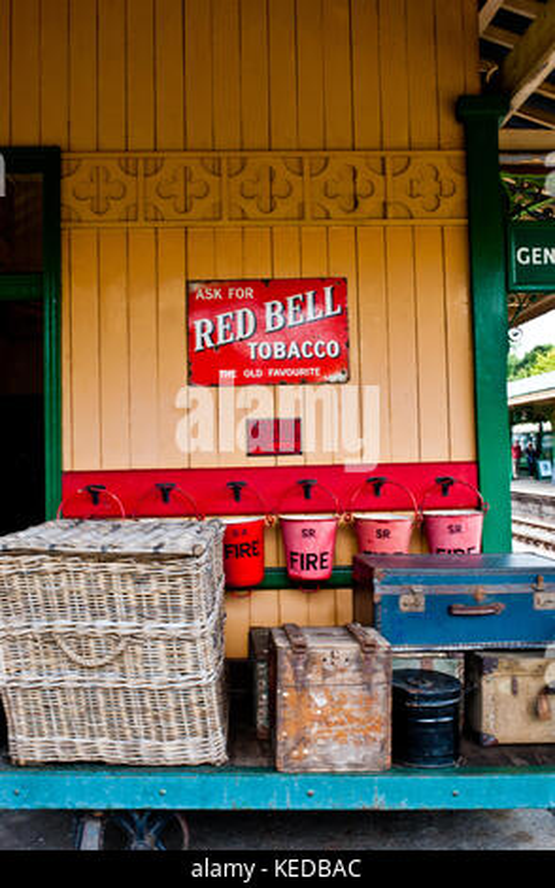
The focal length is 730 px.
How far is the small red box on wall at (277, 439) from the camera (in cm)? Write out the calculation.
Endpoints: (245, 437), (301, 437)
Real size ≈ 30.3 cm
Size in pixels = 301 − 245 = 56 px
Depth = focal length × real size / size in pixels = 730 × 30.3 / 56 = 395.0 cm
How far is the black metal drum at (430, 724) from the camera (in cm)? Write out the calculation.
Endpoints: (425, 669), (425, 767)
Real size ≈ 39.1 cm
Size in pixels = 767 − 669 = 98 px
Depth = focal length × real size / size in pixels = 730 × 39.1 / 98 = 291.3 cm
